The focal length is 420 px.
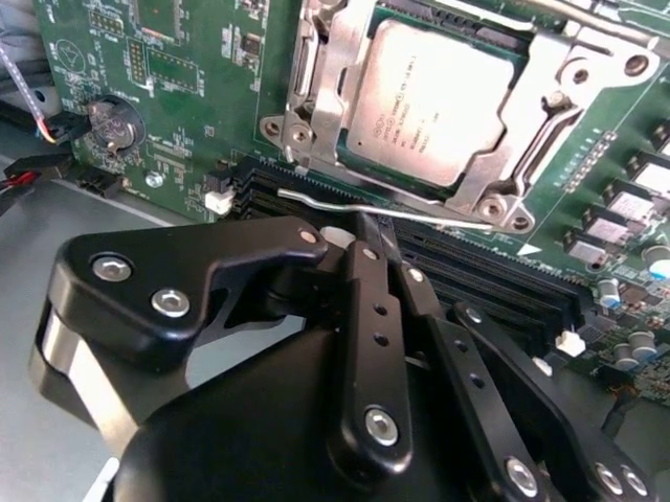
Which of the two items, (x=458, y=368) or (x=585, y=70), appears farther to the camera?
(x=585, y=70)

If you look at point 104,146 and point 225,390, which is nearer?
point 225,390

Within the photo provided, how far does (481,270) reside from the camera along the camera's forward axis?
0.161 meters

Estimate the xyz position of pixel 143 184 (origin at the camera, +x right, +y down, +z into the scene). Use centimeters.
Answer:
(-8.8, -3.0, 19.2)

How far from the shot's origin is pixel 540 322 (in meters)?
0.165

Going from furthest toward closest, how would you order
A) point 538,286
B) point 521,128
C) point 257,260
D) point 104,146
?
point 104,146, point 538,286, point 521,128, point 257,260

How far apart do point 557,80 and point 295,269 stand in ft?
0.278

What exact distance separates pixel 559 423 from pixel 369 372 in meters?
0.048

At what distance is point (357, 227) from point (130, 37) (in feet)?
0.342

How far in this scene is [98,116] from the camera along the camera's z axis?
0.539ft

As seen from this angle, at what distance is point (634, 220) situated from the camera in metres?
0.131

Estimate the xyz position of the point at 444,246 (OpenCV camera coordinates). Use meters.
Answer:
(0.042, -0.001, 0.158)

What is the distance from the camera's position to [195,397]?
0.204ft

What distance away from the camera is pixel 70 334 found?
71mm

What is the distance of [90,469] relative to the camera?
12.3 centimetres

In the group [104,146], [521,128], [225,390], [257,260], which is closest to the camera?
[225,390]

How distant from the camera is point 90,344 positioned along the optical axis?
70 mm

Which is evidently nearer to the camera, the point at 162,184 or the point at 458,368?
the point at 458,368

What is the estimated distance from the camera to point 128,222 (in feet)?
0.626

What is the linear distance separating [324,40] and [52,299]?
97 mm

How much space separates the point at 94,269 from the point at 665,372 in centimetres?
21.0

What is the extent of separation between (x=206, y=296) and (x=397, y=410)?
0.130 ft

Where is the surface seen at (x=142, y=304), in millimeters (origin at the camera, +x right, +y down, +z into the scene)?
(-32, 9, 69)
